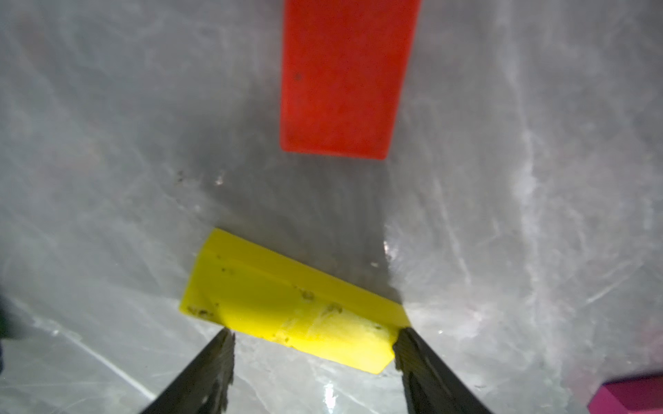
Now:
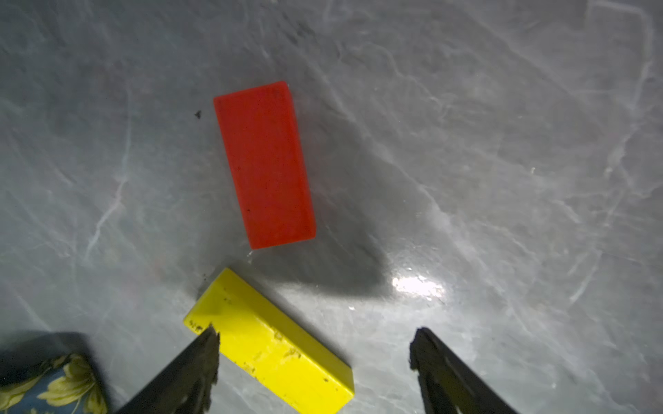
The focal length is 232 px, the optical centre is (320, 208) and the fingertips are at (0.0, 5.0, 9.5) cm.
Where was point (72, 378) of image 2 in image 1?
out of view
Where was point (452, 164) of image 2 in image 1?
[579, 114]
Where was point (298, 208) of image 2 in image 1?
[379, 104]
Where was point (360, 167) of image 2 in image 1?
[469, 75]
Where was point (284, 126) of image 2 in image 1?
out of view
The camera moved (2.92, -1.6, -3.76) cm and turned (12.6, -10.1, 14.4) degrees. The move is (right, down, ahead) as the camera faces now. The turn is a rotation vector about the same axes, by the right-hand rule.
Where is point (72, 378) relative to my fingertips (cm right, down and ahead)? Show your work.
Match in image 1: out of view, so can't triangulate
Estimated depth ≈ 12.1 cm
Right of the camera ≈ -13.0 cm
Down from the camera ≈ 8.4 cm
From the fingertips = (right, down, depth) - fingertips = (-13.0, 8.4, 12.1) - (0.0, 5.0, 9.5) = (-13.0, 3.4, 2.6) cm
Between the fingers? no
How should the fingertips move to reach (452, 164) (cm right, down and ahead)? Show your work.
Match in image 1: (579, 114)
Lens distortion: small
With the camera's turn undone = (579, 114) rotated by (-12.6, 10.1, -14.4) degrees = (624, 82)
Shift in x = 624 - 452 = 172 px
Pixels from centre = 624 - 320 = 304 px
Depth = (focal length · move right - pixels from centre · move ahead) / shift = (232 · 2.92 - 304 · (-3.76)) / 172 = (677.44 - (-1143.04)) / 172 = 1820.48 / 172 = 10.6 cm
Right of the camera = (x - centre x) · depth / focal length = (452 - 320) · 10.6 / 232 = 6.0 cm
Down from the camera = (y - centre y) · depth / focal length = (164 - 208) · 10.6 / 232 = -2.0 cm
From the fingertips = (right, down, depth) - fingertips = (6.0, -2.0, 10.6) - (0.0, 5.0, 9.5) = (6.0, -7.0, 1.1) cm
Between the fingers? no
